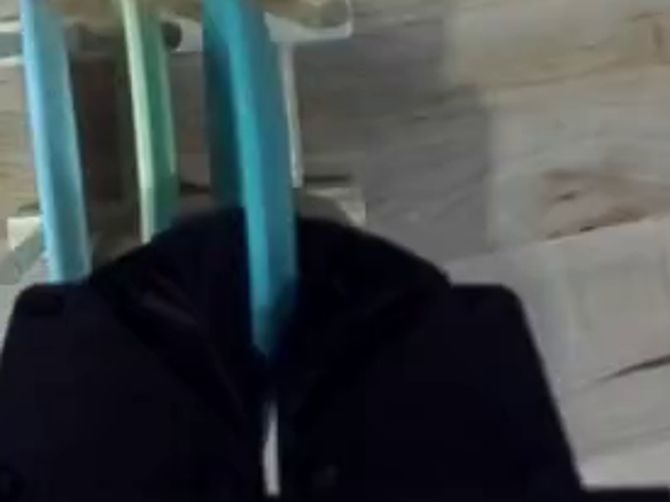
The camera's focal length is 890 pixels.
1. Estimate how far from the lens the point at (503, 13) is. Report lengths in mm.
Somewhere near 325 mm.
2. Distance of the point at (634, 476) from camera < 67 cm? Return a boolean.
true
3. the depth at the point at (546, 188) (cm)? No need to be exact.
Close to 34 cm.
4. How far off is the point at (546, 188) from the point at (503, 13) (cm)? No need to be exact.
7 cm
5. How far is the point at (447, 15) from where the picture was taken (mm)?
322 mm, roughly.
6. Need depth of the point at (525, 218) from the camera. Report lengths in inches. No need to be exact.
It's 14 in away.
